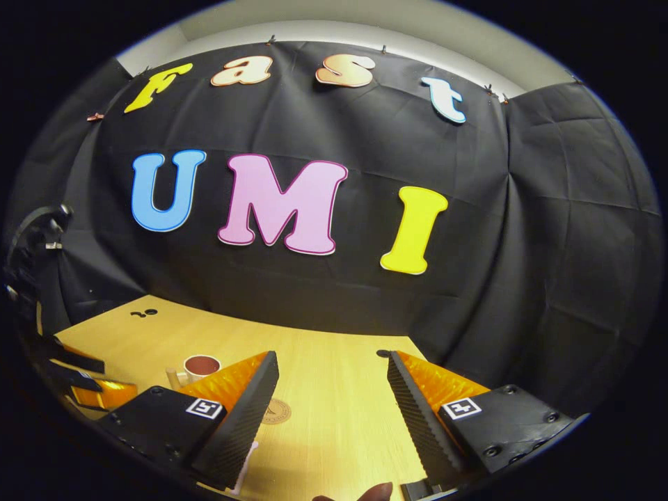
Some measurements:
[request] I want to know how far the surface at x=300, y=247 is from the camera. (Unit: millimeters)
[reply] approx. 658 millimeters
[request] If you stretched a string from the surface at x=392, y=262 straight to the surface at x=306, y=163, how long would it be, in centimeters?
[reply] approx. 43.4 centimeters
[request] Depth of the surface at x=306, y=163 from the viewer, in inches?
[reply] approx. 24.4 inches
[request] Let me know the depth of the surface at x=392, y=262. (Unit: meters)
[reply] approx. 0.686 meters
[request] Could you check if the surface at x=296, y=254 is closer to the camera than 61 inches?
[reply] yep
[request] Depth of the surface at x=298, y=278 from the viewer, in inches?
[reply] approx. 26.8 inches
